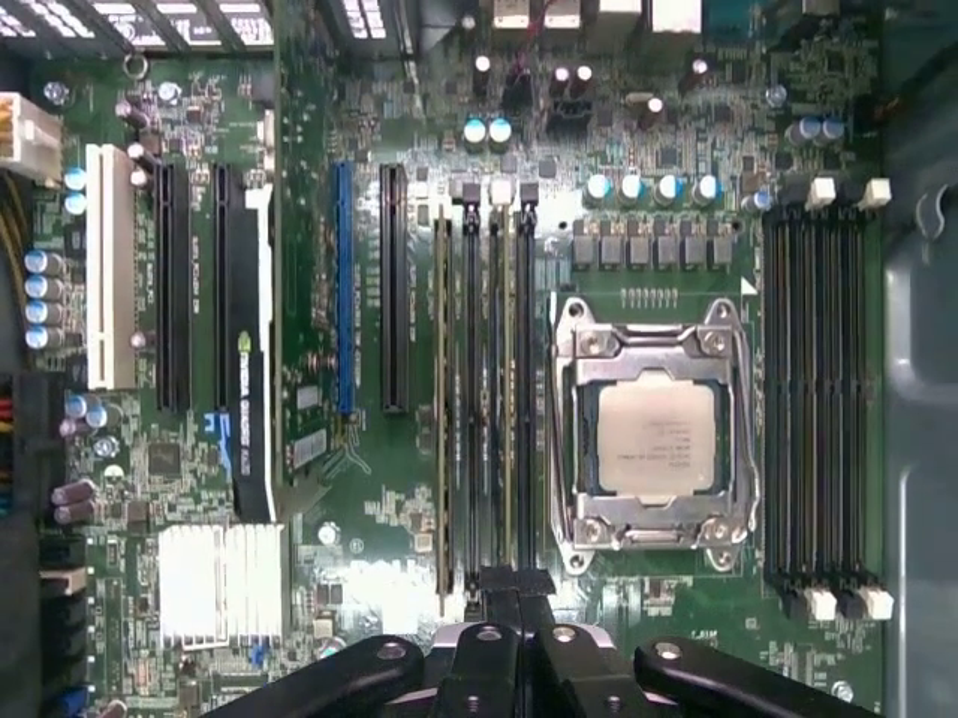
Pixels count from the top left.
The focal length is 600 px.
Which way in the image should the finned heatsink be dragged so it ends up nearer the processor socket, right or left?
right
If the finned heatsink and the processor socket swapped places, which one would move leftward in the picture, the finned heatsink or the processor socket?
the processor socket
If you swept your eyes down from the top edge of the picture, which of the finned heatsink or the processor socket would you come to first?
the processor socket
